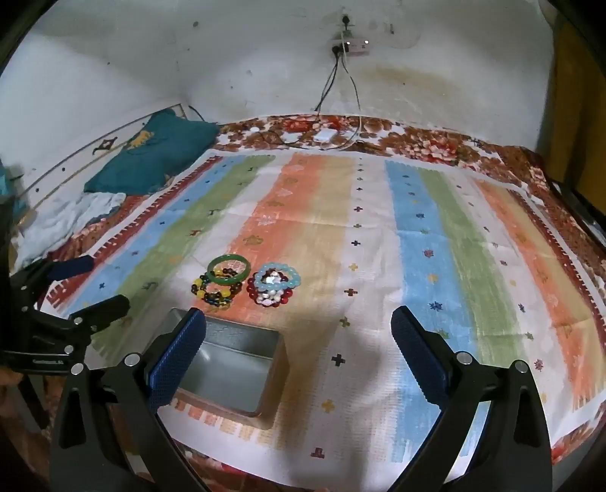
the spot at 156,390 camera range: 0.057 meters
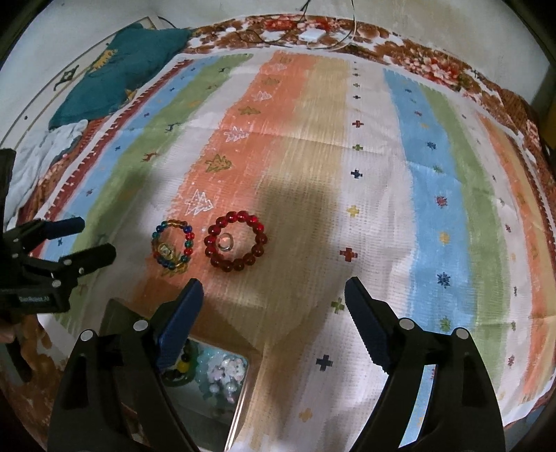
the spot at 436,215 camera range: 0.235 meters
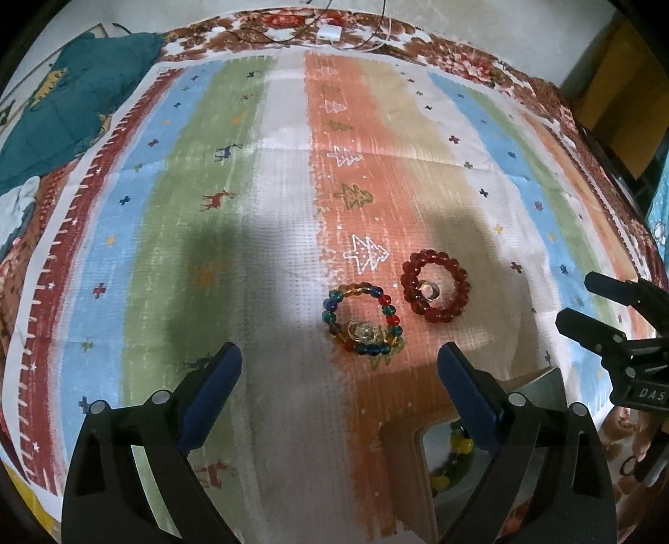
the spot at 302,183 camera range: 0.257 meters
